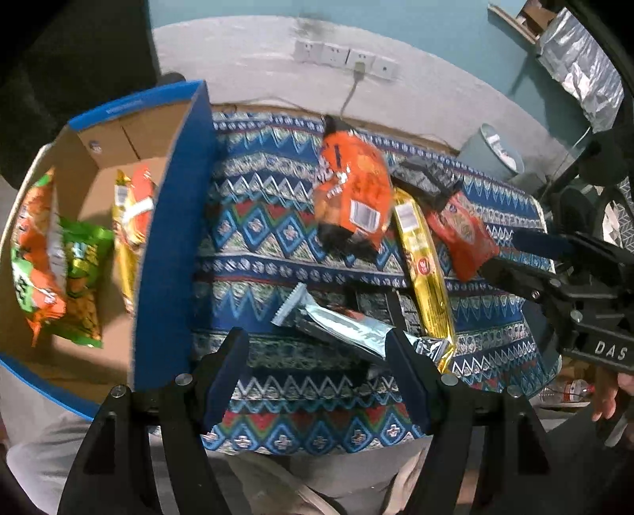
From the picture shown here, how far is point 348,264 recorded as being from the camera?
0.858ft

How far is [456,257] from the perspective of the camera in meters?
0.290

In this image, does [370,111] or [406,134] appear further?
[406,134]

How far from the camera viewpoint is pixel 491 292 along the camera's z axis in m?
0.298

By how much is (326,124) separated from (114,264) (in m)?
0.289

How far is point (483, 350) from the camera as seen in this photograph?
0.849ft

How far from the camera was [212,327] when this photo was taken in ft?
0.664

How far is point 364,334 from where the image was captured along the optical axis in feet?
0.608

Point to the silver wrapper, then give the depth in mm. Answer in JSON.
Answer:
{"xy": [337, 321], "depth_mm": 194}

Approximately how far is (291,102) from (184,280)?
2.763 feet

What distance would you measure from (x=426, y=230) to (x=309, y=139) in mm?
186

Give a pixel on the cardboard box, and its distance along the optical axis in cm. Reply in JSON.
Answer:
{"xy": [170, 222], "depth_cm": 15.0}

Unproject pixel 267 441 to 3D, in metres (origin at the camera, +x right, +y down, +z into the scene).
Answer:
(-0.042, 0.154, 0.172)

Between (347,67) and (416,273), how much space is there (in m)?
0.753

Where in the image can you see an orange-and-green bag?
(36, 254)

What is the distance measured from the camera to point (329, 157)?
0.234 meters

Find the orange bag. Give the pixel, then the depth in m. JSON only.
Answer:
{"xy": [353, 190], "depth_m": 0.214}

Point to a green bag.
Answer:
[85,277]

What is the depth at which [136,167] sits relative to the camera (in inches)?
10.03

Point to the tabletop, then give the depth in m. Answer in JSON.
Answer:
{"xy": [254, 246], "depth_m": 0.226}

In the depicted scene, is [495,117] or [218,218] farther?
[495,117]

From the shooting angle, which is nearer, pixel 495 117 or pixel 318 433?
pixel 318 433

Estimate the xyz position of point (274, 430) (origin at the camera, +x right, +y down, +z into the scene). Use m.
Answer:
(-0.037, 0.144, 0.178)
